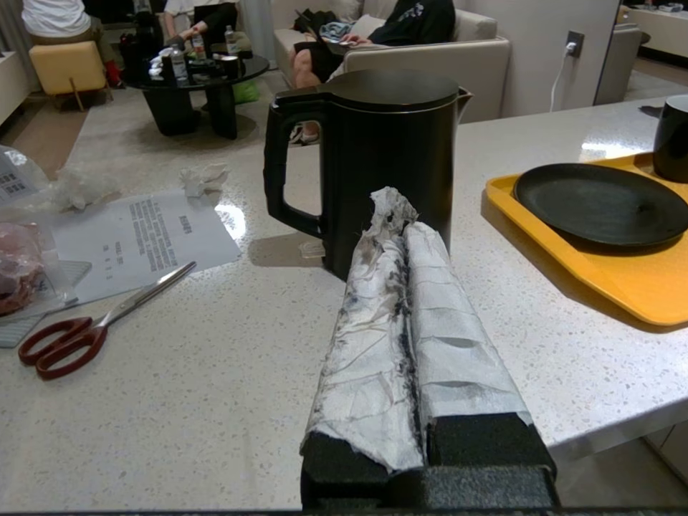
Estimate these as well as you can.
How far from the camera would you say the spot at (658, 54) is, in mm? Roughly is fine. 4008
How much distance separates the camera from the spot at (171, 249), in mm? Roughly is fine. 541
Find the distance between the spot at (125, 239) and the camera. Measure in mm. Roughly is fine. 560
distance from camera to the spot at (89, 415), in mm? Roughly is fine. 361
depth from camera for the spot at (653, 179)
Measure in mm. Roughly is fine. 642
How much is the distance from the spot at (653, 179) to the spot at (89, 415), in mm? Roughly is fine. 726
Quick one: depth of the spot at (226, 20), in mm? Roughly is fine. 3258
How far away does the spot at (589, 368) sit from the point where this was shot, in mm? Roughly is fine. 383
